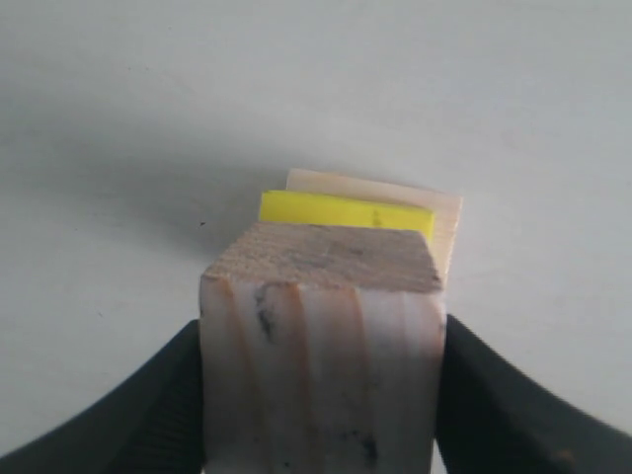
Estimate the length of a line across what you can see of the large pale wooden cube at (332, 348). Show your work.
Real size ≈ 4.6 cm
Opposite edges: (201, 348), (442, 348)
Size in the image = 442 − 201 = 241 px
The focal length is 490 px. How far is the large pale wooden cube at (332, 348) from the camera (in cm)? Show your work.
Depth = focal length × real size / size in the image = 490 × 4.6 / 241 = 9.4 cm
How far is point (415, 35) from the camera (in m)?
0.29
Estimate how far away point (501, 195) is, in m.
0.29
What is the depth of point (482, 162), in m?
0.29
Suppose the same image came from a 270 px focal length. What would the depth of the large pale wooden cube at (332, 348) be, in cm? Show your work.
Depth = focal length × real size / size in the image = 270 × 4.6 / 241 = 5.2 cm
